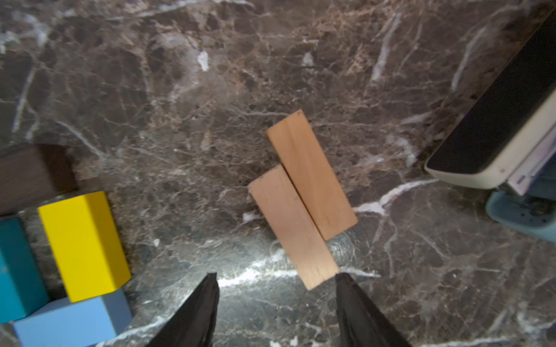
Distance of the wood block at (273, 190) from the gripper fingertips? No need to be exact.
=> The gap between the jaw tips and the wood block at (273, 190) is about 5 cm.
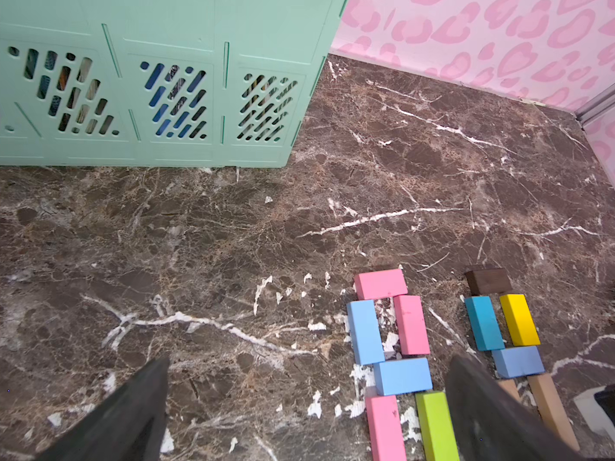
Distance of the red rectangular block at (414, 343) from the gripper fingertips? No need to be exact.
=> The gap between the jaw tips and the red rectangular block at (414, 343) is about 27 cm.
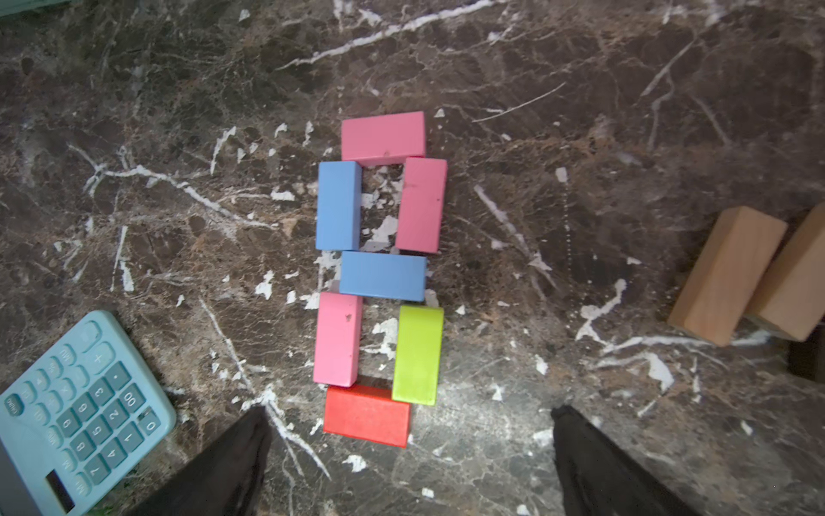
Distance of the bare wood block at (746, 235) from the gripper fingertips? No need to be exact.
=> The gap between the jaw tips and the bare wood block at (746, 235) is about 22 cm.
